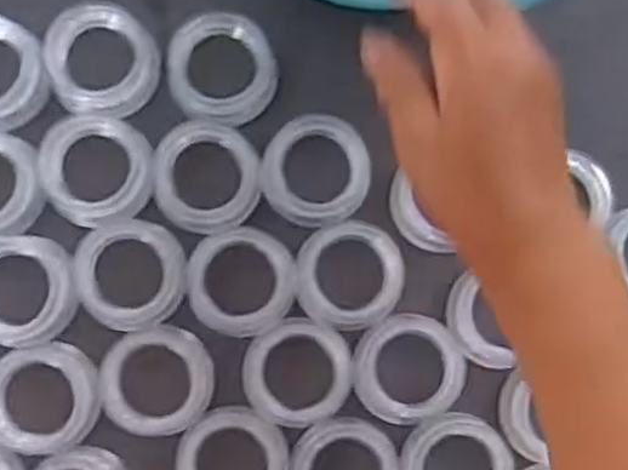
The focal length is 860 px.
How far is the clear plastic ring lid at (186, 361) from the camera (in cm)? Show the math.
Edges: (98, 382), (214, 382)
Physical size ≈ 7.0 cm
Size in pixels = 214 - 98 = 116 px
Distance from the camera = focal length * physical size / size in pixels = 860 * 7.0 / 116 = 51.9 cm
